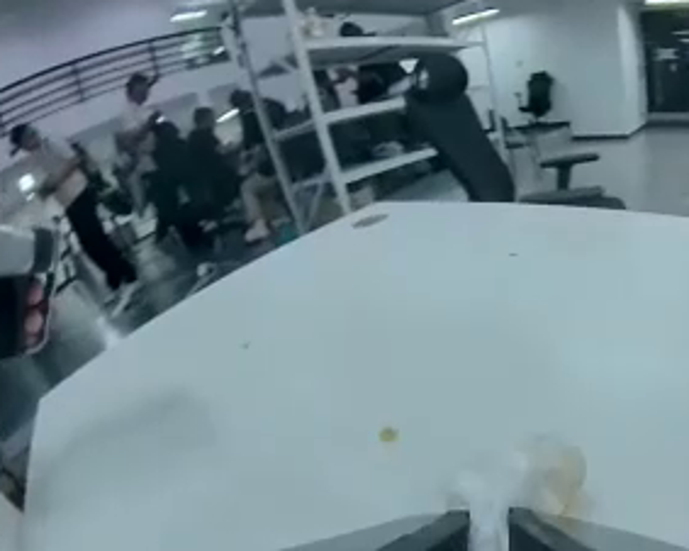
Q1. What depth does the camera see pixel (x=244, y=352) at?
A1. 327 mm

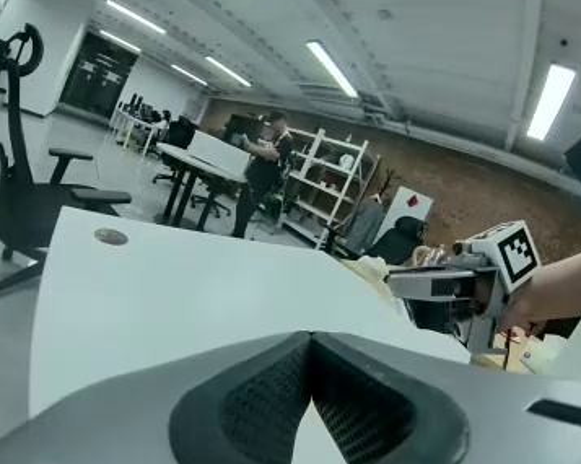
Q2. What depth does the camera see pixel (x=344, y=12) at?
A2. 2092 mm

